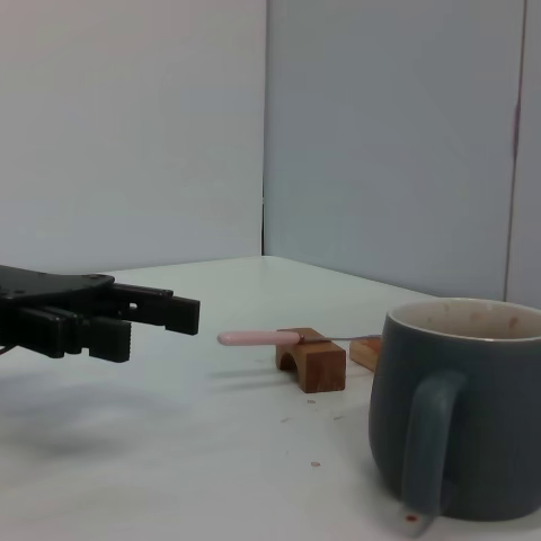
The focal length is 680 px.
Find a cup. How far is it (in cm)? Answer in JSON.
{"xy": [459, 410], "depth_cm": 30.2}
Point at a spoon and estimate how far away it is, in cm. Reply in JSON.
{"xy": [271, 336], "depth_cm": 47.7}
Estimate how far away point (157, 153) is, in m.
0.90
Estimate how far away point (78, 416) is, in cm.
43.6
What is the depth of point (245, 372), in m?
0.51
